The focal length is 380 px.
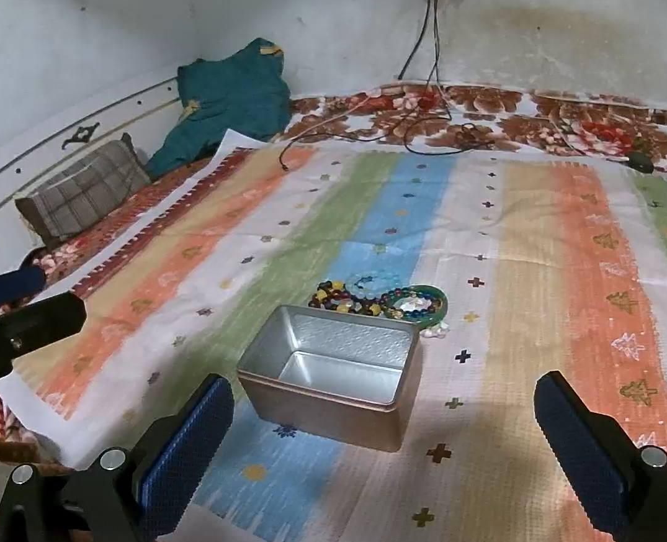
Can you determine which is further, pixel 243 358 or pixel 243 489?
pixel 243 358

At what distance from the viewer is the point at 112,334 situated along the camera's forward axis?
477 mm

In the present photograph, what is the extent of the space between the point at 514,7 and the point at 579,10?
7.55 inches

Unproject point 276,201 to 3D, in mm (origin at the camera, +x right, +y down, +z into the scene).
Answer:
(-113, -134, 731)

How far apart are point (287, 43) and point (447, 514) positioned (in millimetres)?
1374

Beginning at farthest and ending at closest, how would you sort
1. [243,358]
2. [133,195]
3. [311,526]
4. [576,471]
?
[133,195] > [243,358] > [311,526] > [576,471]

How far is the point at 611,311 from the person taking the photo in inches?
14.20

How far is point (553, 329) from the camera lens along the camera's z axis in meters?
0.36

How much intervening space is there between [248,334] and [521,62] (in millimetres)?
1037

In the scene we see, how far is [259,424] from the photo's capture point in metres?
0.34

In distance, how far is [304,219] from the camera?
650 mm

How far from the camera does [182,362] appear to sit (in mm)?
417

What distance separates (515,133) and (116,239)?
0.97 metres

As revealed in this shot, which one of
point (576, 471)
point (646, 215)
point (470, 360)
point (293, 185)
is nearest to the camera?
point (576, 471)

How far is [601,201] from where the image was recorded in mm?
553

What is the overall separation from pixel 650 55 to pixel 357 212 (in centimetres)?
99.3

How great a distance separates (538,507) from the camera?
0.22 m

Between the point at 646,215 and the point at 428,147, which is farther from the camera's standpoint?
the point at 428,147

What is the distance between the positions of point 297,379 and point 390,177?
0.49m

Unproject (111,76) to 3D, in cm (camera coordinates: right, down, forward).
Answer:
(-76.0, -62.9, 98.7)

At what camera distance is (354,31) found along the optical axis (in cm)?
105.3

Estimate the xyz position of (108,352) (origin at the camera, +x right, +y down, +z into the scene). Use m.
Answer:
(-0.311, 0.107, 0.447)

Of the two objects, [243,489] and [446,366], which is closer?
[243,489]
